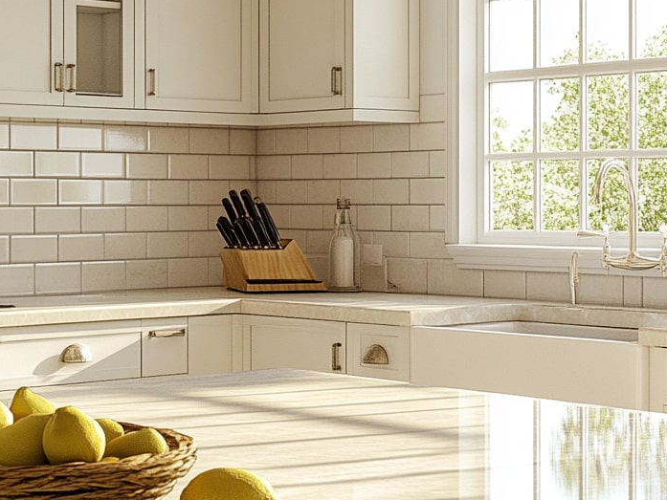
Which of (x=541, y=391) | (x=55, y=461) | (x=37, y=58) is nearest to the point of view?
(x=55, y=461)

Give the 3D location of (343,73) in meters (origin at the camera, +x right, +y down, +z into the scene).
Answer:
(0.03, -0.62, 4.76)

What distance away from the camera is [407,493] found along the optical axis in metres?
1.56

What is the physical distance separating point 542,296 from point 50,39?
186 centimetres

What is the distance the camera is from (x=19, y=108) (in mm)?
4519

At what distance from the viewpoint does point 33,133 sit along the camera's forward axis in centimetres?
495

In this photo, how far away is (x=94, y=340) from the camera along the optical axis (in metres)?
4.26

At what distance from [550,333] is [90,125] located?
6.27ft

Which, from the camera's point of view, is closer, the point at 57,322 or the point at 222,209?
the point at 57,322

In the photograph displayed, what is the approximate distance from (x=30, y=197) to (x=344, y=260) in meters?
1.16

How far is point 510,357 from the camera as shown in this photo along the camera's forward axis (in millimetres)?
3827

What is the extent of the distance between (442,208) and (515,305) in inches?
24.1

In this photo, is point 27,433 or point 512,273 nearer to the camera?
point 27,433

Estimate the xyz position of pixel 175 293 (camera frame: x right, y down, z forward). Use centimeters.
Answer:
(-58, 16, 499)

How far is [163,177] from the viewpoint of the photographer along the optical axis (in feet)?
17.4

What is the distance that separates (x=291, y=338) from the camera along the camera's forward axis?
176 inches

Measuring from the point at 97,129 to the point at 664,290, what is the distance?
2188 mm

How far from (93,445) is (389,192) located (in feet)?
12.4

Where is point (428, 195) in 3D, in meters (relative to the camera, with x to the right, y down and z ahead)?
(0.34, -0.20, 4.92)

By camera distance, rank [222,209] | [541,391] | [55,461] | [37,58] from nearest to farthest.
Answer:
[55,461] → [541,391] → [37,58] → [222,209]

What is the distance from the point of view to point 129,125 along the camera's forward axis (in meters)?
5.20

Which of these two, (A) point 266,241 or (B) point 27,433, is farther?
(A) point 266,241

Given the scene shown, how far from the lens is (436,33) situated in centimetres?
488
